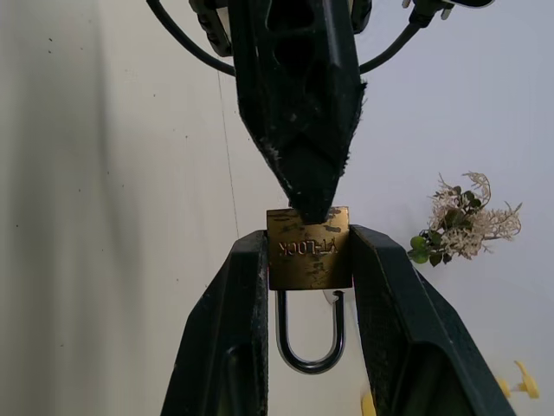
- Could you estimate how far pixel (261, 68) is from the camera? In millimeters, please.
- 68 mm
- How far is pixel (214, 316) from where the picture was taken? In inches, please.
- 2.6 in
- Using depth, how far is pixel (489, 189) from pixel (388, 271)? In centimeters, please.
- 60.1 cm
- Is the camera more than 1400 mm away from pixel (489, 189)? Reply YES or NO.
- NO
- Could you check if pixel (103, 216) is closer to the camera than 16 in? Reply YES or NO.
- YES
